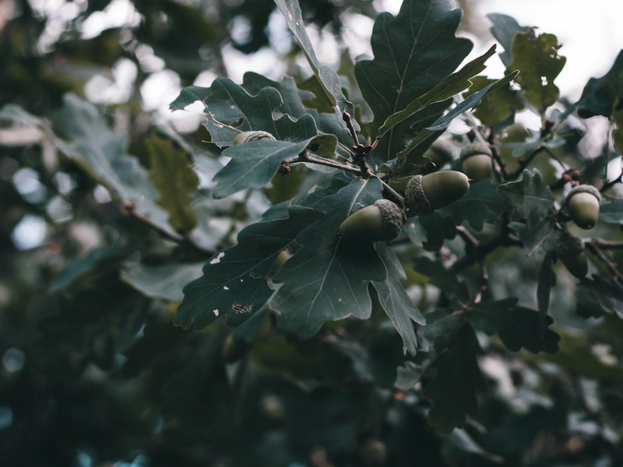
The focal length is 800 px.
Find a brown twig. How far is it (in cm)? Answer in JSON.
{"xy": [487, 247], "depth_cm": 36.2}
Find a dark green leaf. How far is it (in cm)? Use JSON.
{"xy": [96, 152], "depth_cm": 45.1}
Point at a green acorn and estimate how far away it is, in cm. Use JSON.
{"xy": [435, 191], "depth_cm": 29.9}
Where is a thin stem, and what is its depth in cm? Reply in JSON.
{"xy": [164, 229], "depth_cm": 42.2}
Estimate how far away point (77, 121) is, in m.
0.468
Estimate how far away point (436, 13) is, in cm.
33.1
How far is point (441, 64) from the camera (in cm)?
32.6
